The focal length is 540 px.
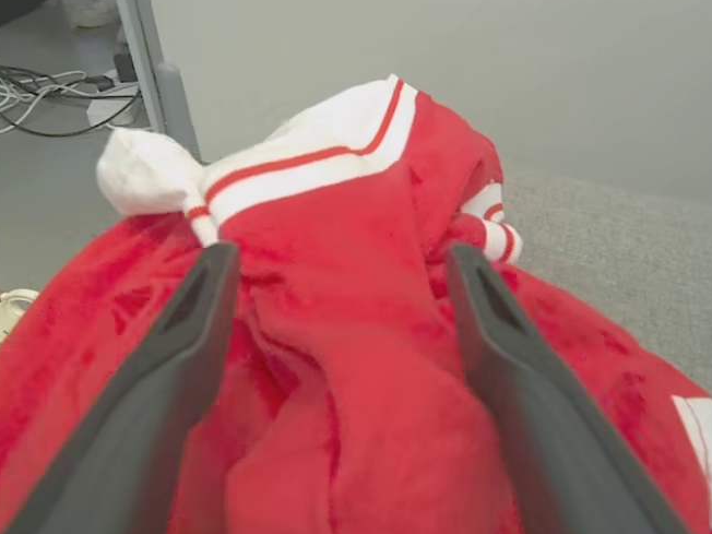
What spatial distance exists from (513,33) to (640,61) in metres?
0.127

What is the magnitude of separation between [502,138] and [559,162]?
7.0cm

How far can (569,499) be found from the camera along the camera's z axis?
0.209ft

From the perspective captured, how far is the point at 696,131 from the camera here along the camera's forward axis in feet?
1.704

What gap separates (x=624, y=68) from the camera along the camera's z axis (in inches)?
20.11

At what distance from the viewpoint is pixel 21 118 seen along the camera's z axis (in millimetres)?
1234

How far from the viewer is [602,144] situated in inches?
22.45

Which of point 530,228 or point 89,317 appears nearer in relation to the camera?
point 89,317

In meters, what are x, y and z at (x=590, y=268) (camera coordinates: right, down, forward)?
(0.113, 0.000, 0.258)

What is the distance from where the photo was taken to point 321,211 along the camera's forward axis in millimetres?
150

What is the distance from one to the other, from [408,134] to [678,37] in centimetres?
40.5

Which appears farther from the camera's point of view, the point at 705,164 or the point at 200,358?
the point at 705,164

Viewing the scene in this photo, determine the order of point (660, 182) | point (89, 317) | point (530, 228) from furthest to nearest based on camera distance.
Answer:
point (660, 182)
point (530, 228)
point (89, 317)

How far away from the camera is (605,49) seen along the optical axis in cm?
50.8

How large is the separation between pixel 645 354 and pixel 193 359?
0.153 metres

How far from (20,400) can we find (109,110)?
1246 mm

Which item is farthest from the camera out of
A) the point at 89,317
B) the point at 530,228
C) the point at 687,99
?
the point at 687,99

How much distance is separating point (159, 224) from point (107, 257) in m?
0.019

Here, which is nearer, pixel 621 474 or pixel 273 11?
pixel 621 474

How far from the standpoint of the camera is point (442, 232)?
0.172 m

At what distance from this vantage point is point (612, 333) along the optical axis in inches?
6.74

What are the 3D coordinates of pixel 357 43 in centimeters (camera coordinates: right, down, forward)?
(0.2, -26.9, 61.8)

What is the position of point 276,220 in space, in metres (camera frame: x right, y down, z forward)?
(-0.022, -0.013, 0.144)
